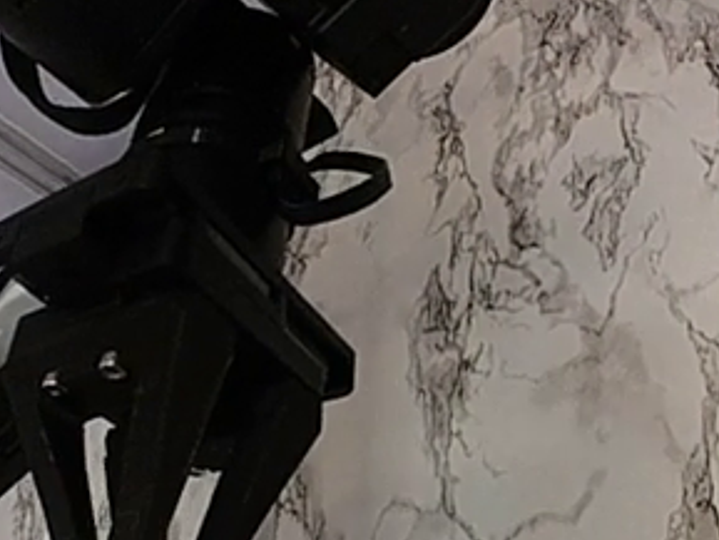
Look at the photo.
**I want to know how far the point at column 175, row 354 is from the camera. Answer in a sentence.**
The point at column 175, row 354 appears at a camera distance of 187mm.

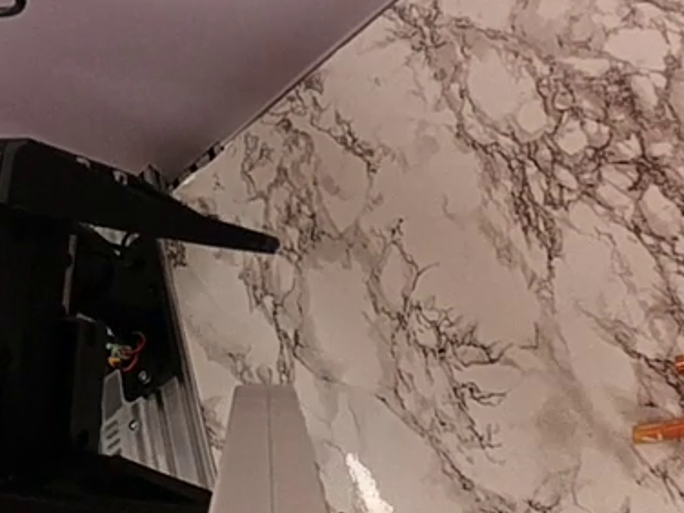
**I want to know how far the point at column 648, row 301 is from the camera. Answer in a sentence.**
The point at column 648, row 301 appears at a camera distance of 349mm.

